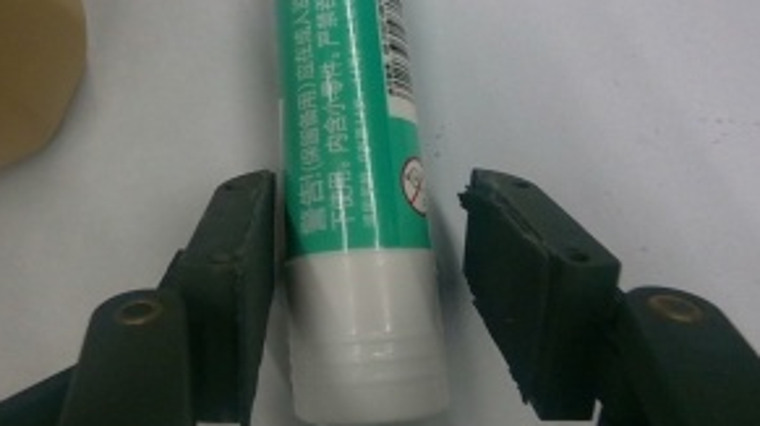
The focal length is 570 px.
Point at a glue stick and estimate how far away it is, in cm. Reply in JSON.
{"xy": [369, 380], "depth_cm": 8.2}
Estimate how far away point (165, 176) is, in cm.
11.2
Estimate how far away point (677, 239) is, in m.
0.115
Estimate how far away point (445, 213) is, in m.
0.114
